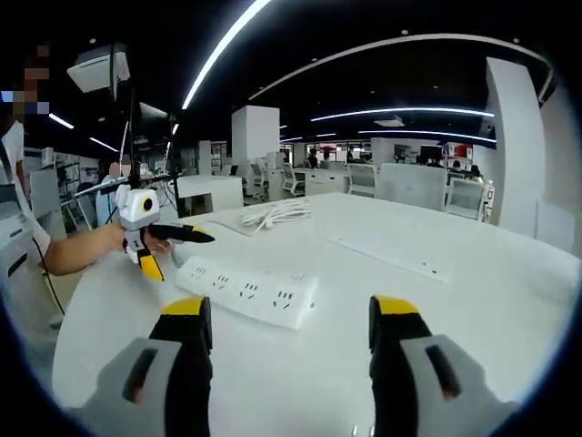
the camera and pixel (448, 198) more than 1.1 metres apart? Yes
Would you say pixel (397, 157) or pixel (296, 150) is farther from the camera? My answer is pixel (296, 150).
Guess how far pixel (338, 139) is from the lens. Roughly 4.85 metres from the viewpoint.
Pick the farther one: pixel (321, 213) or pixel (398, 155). Pixel (398, 155).
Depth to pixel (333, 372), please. 0.13 metres from the camera.
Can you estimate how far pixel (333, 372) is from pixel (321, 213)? Roughly 0.56 metres in a straight line.
